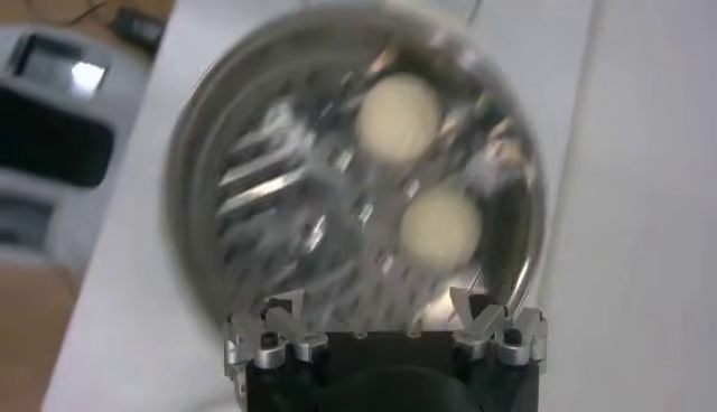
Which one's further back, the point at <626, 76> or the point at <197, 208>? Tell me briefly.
I'd go with the point at <626, 76>.

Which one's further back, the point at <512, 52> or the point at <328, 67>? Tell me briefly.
I'd go with the point at <512, 52>.

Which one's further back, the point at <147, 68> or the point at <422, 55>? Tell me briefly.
I'd go with the point at <147, 68>.

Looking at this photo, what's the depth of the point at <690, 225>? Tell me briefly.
53.2 centimeters, roughly.

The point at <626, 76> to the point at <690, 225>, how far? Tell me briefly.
Around 23.5 centimeters.

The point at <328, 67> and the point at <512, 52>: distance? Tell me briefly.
It's about 33.2 centimeters.

